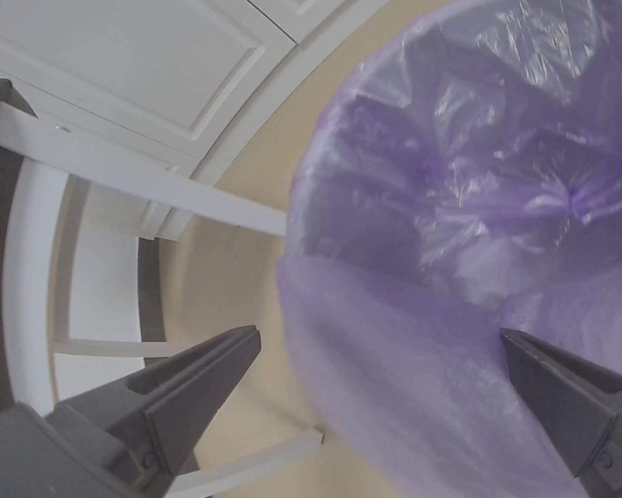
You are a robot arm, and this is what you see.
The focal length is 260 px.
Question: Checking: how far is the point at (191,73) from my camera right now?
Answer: 48.6 centimetres.

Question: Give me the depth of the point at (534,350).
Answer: 6.1 centimetres.

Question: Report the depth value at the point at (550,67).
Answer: 7.3 centimetres.

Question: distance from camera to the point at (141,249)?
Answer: 105.3 centimetres.

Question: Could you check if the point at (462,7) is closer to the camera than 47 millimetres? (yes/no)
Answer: No.

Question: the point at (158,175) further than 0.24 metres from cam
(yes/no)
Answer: No.

